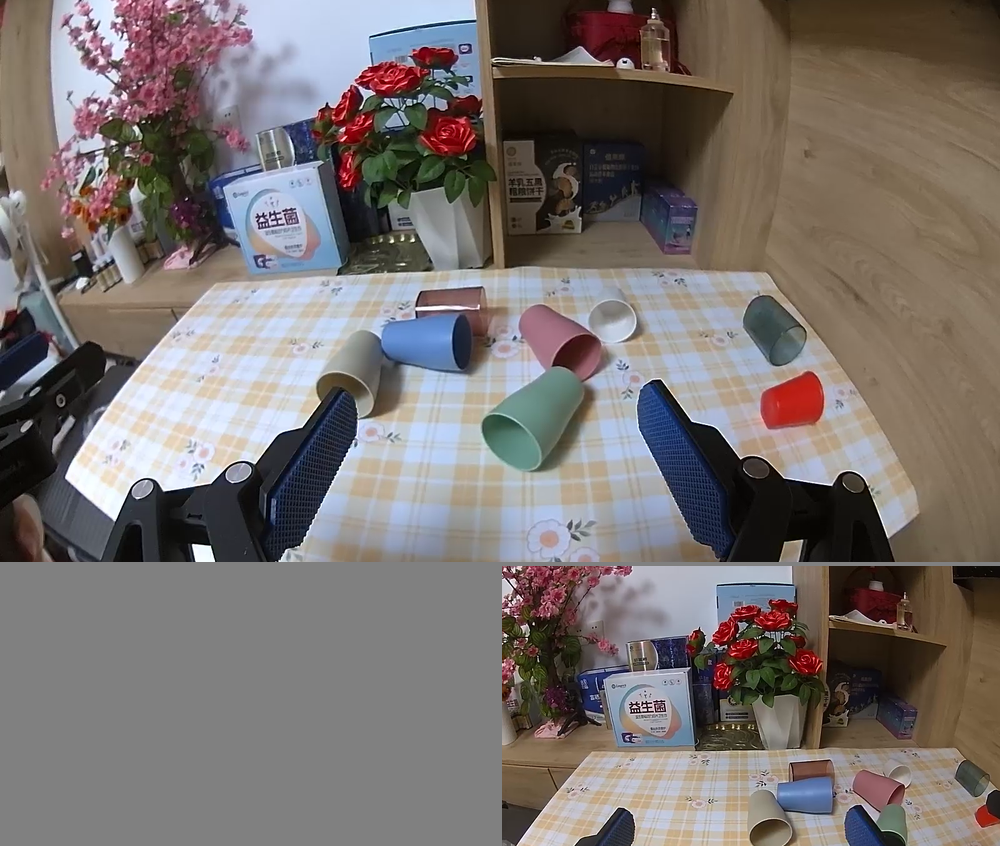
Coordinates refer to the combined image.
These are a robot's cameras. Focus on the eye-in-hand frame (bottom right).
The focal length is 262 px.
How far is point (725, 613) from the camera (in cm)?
84.7
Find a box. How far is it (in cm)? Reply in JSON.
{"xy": [650, 712], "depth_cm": 77.9}
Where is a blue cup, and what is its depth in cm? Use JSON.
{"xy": [805, 795], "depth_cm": 47.1}
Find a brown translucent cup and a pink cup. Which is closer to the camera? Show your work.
Brown translucent cup: pixel (811, 771), depth: about 52.8 cm
Pink cup: pixel (878, 788), depth: about 46.7 cm
Compare the depths: 46.7 < 52.8
Answer: pink cup
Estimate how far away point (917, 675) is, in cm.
76.0
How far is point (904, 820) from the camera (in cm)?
38.0
